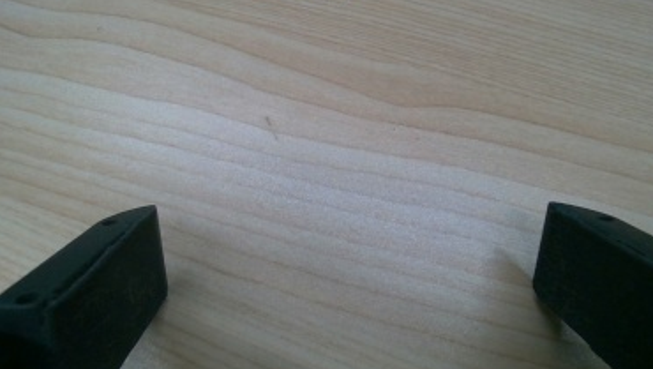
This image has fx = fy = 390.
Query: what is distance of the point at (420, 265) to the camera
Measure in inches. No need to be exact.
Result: About 4 inches
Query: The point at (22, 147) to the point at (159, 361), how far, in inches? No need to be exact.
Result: About 3 inches
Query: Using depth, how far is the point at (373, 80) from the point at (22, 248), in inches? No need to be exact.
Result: About 4 inches
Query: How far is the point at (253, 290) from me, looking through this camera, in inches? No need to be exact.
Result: About 4 inches
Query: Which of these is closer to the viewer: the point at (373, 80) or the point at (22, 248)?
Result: The point at (22, 248)
